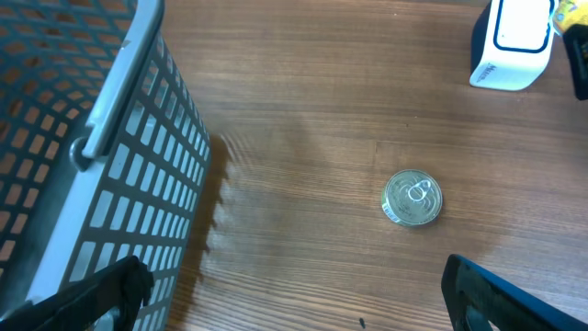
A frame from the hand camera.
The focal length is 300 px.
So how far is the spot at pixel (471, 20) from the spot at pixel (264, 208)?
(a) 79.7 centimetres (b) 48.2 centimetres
b
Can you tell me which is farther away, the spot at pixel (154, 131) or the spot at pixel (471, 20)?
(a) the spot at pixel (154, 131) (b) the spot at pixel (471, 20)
b
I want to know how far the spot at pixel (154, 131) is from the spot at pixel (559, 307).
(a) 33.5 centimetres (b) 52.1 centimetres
b
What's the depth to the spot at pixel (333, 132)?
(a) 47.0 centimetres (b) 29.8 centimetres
a
